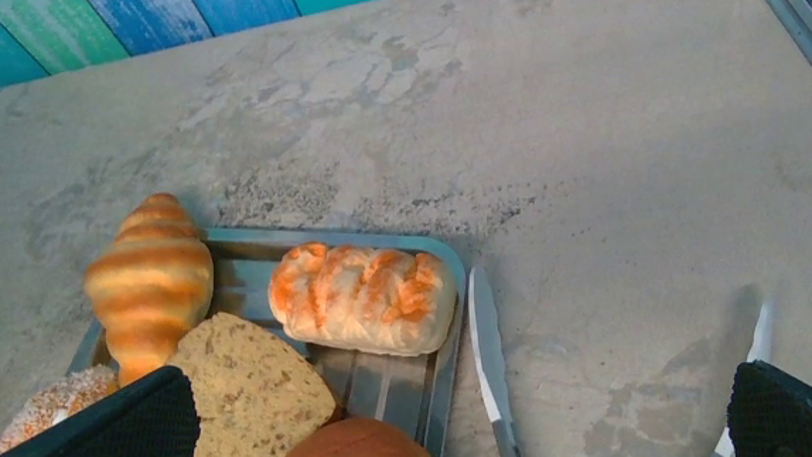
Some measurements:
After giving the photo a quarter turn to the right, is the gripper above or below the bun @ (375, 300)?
below
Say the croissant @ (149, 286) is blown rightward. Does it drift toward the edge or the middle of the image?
the middle
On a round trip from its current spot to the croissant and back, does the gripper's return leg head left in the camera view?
no
